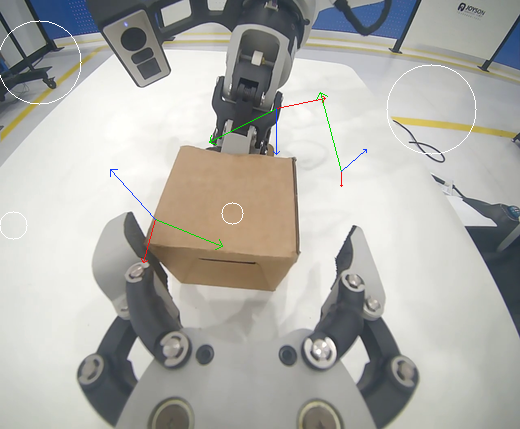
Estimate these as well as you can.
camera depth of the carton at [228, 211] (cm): 11
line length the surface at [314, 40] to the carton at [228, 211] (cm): 333
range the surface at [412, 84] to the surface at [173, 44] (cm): 268
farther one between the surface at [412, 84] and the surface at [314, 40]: surface at [314, 40]
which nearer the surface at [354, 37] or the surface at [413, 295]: surface at [413, 295]
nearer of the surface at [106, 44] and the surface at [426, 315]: surface at [426, 315]
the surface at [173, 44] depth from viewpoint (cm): 220
